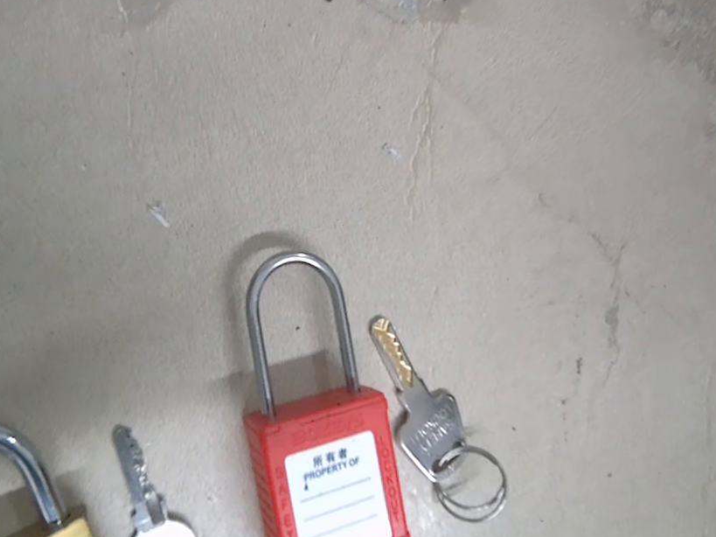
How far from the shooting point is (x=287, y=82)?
0.598 feet

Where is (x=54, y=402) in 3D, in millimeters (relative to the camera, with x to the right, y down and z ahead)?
(-84, 34, 151)

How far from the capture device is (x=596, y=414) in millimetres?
226

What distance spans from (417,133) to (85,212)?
108mm

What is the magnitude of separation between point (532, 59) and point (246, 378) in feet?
0.479

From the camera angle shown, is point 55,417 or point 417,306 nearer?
point 55,417

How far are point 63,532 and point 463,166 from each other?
0.160m

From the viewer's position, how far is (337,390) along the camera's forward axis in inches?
7.14

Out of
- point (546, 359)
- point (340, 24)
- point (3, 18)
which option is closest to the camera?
point (3, 18)

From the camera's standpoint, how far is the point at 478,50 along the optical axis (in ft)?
0.695

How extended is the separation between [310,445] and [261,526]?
0.034m

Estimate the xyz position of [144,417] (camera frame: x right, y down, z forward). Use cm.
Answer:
(-6.2, 4.0, 16.0)

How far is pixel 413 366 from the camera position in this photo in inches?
7.73

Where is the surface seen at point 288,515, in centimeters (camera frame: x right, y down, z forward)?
(-2.0, 6.3, 15.7)

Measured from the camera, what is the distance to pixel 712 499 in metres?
0.248

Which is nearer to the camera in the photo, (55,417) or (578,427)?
(55,417)

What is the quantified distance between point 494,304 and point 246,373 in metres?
0.089

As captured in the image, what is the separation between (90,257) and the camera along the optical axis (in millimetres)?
156

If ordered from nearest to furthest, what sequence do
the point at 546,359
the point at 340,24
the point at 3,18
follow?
1. the point at 3,18
2. the point at 340,24
3. the point at 546,359

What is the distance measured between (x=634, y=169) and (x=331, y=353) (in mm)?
138

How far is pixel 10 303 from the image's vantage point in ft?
0.483

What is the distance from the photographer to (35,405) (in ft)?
0.488

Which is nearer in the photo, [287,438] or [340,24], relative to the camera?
[287,438]
